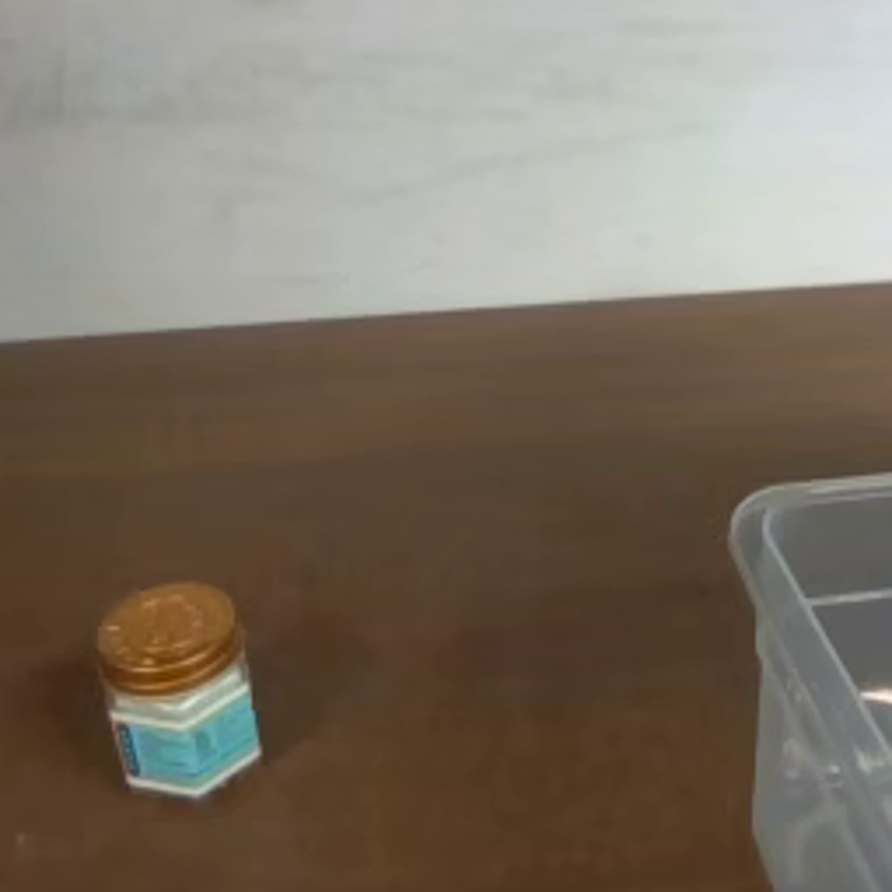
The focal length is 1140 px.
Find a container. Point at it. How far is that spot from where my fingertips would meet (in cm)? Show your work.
Where the fingertips would meet: pixel (467, 848), depth ≈ 9.5 cm
Container: pixel (169, 638), depth ≈ 30.8 cm
Forward = object depth − fingertip depth = 30.8 − 9.5 = 21.3 cm
Right of the fingertips ≈ -8.3 cm
Down from the fingertips ≈ 1.8 cm
Straight-line distance = √(forward² + right² + down²) = √(21.3² + (-8.3)² + 1.8²) = 22.9 cm
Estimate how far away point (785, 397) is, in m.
0.53
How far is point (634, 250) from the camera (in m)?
0.62
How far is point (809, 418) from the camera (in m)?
0.51
